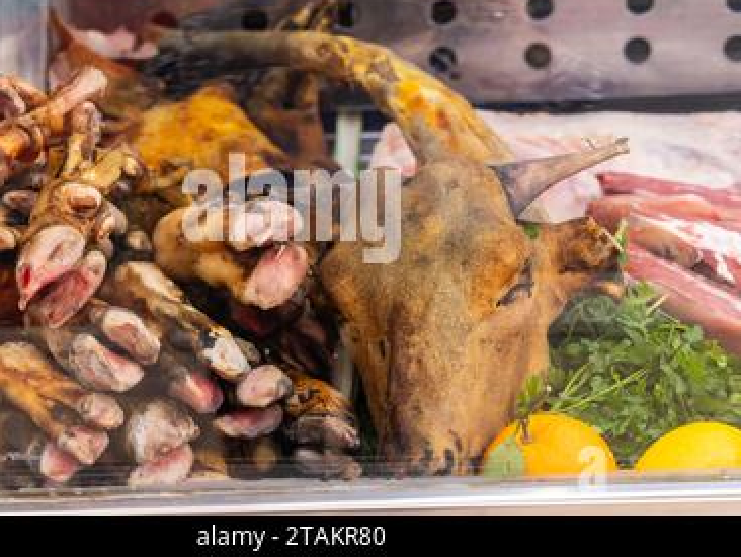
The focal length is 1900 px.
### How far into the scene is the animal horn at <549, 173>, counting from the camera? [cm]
117

